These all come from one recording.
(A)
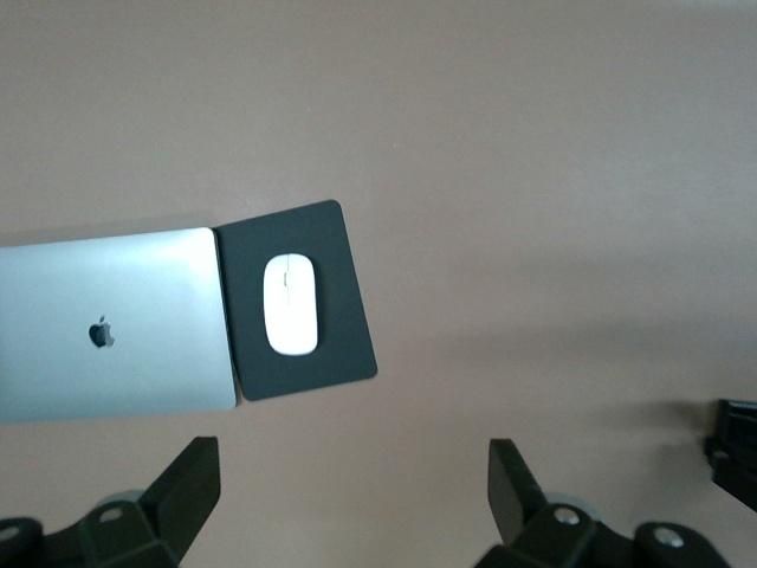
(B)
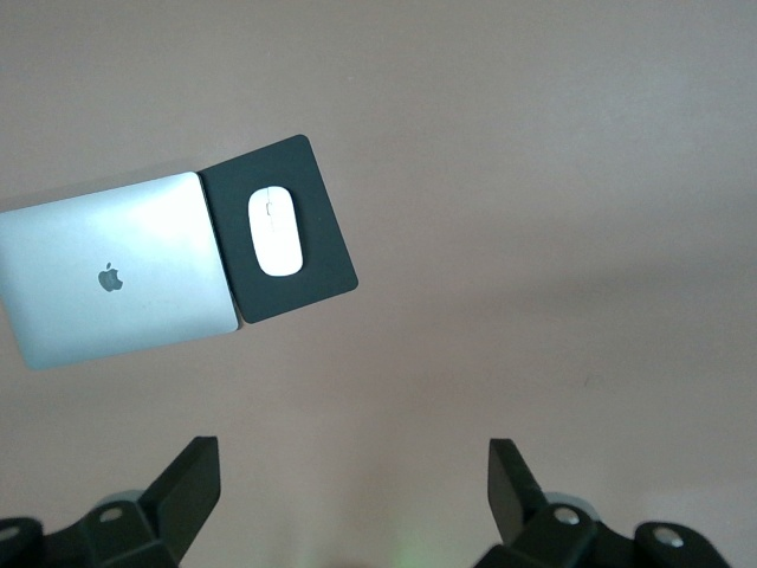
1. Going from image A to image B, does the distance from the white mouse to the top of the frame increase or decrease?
decrease
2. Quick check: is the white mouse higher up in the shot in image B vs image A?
yes
